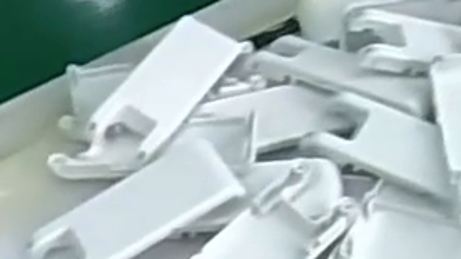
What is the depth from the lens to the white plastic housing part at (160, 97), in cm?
51.4
